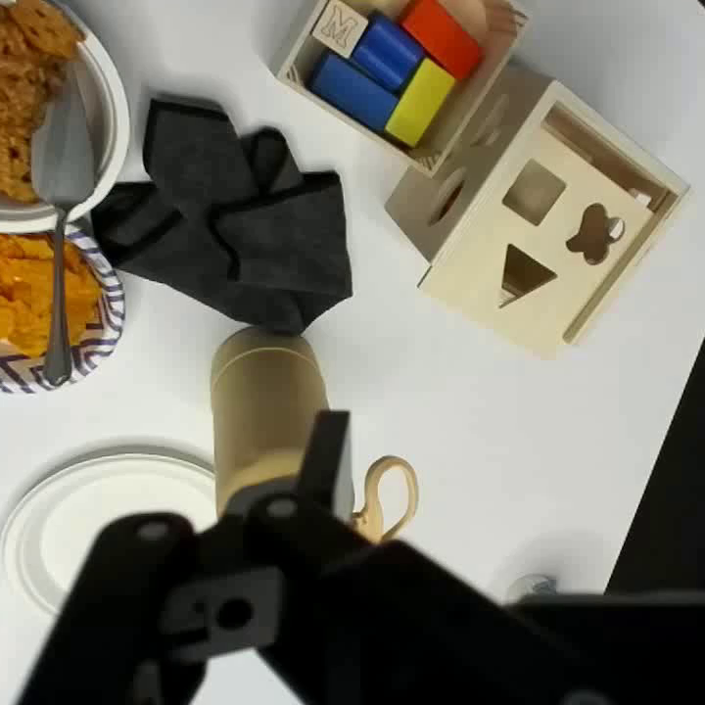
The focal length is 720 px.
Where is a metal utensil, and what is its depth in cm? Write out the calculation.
Pixel: (62, 150)
Endpoints: (63, 86), (63, 383)
Apparent size = 383 - 86 = 297 px
Physical size ≈ 19.5 cm
Depth = focal length · physical size / apparent size = 720 · 19.5 / 297 = 47.3 cm
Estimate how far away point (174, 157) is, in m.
0.509
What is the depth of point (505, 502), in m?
0.780
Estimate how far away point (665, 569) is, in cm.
221.4
